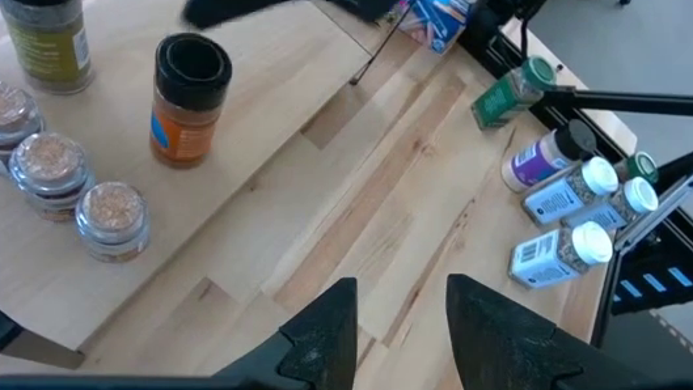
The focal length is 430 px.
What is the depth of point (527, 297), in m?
0.514
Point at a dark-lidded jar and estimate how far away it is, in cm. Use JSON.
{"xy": [38, 4], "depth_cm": 24.7}
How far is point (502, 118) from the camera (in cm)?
56.7
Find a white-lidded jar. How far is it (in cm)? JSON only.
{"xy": [588, 182], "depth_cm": 49.0}
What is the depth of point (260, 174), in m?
0.416
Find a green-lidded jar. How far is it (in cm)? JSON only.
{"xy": [522, 85], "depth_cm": 51.8}
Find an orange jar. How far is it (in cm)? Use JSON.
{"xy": [193, 76], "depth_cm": 26.2}
